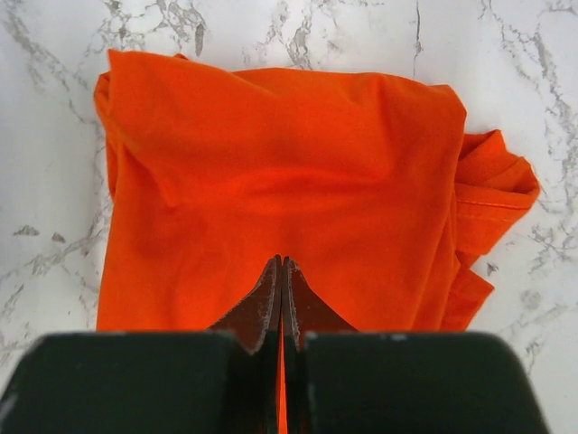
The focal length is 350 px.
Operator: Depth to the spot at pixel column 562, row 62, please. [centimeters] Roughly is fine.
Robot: 22 cm
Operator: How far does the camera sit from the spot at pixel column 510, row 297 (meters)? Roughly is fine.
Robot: 0.22 m
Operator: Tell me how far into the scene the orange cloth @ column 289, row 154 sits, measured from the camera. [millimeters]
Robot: 178 mm
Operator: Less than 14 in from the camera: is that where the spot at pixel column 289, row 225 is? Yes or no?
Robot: yes
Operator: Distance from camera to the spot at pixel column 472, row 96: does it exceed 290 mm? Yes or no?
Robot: no
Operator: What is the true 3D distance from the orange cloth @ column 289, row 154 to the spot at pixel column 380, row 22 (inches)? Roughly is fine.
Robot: 4 in
